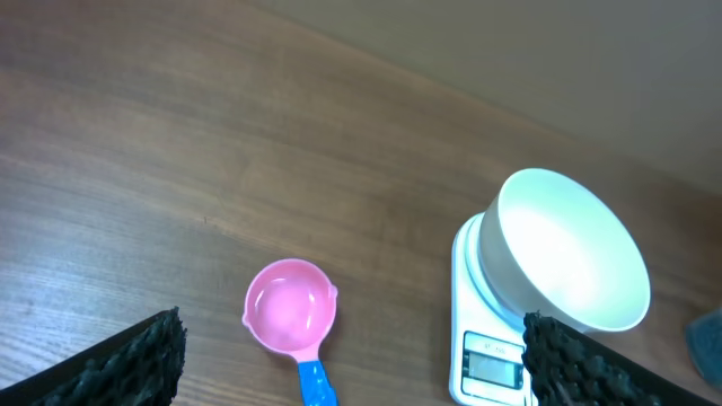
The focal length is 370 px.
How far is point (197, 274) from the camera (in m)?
0.314
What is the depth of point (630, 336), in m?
0.440
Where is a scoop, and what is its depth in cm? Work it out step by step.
Pixel: (289, 314)
Edges: (251, 332), (327, 332)
Size in the image = 327 - 251 = 76 px
Physical size ≈ 6.0 cm
Distance = focal length * physical size / size in the image = 370 * 6.0 / 76 = 29.2 cm
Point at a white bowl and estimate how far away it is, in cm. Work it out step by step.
Pixel: (565, 270)
Edges: (481, 228), (647, 272)
Size in the image = sqrt((647 - 481)^2 + (272 - 228)^2) = 172 px
Physical size ≈ 16.8 cm
Distance = focal length * physical size / size in the image = 370 * 16.8 / 172 = 36.1 cm
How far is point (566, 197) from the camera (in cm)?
39.7
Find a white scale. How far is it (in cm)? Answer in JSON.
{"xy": [490, 379], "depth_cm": 33.0}
